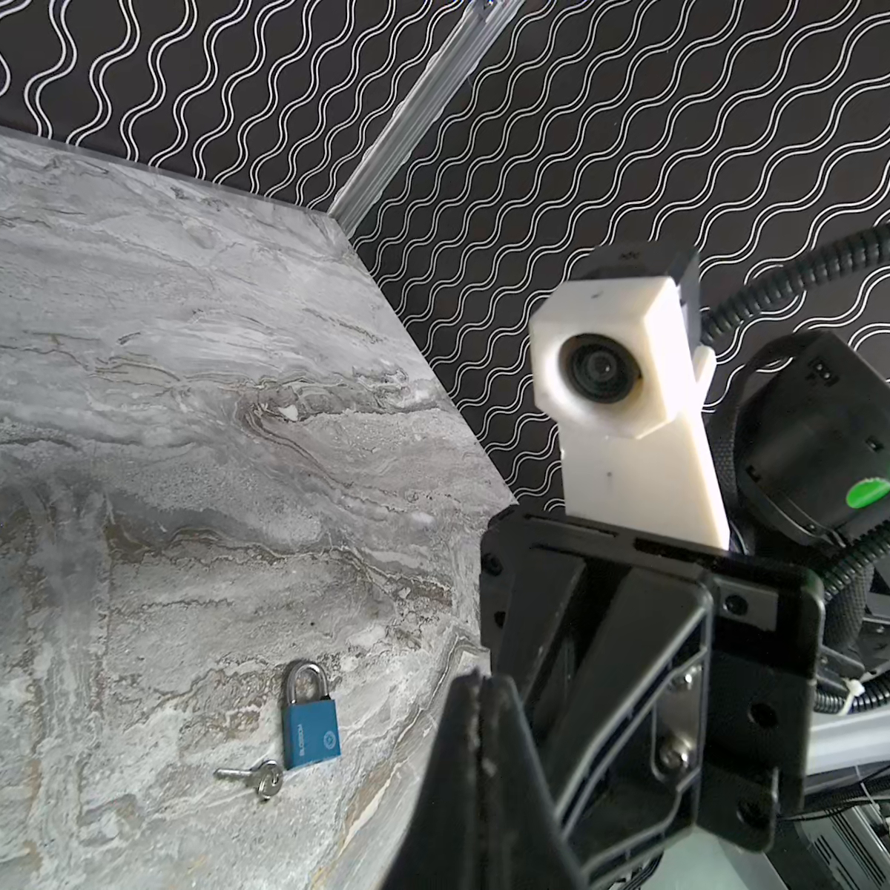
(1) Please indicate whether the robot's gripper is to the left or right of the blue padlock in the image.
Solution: right
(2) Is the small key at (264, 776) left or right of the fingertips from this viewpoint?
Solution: left
